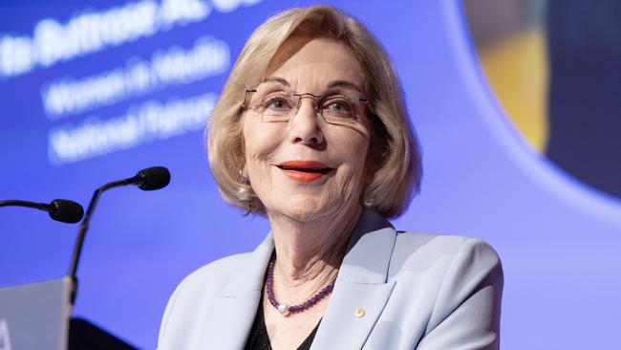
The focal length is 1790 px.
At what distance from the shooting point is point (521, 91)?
22.5 ft

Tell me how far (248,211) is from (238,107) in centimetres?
49

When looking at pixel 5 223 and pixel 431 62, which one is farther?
pixel 5 223

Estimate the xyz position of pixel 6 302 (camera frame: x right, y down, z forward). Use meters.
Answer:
(-0.66, 0.28, 3.90)

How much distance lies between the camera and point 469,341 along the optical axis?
4.40m

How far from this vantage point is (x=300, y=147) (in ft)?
15.7

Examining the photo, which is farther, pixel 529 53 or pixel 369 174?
pixel 529 53

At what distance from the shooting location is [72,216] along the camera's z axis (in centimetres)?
477

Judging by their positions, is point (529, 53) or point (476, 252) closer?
point (476, 252)

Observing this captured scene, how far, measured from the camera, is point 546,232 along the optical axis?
21.9 ft

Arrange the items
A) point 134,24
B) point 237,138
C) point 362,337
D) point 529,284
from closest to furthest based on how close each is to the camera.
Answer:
point 362,337, point 237,138, point 529,284, point 134,24

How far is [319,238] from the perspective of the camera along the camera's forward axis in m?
5.07

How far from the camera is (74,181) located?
9469 mm

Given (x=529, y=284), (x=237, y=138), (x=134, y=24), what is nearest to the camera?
(x=237, y=138)

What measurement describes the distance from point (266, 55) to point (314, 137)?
352mm

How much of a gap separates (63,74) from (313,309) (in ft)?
16.2

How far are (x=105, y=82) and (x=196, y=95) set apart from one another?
2.74 feet

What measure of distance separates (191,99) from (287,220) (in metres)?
3.81

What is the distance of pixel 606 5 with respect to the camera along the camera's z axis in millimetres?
6547

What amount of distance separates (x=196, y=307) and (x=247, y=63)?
803 millimetres

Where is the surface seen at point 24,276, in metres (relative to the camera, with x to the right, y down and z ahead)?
(-1.54, 0.55, 9.67)

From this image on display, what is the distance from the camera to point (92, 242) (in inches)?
366

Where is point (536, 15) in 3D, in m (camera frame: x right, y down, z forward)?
(0.86, -0.60, 6.80)
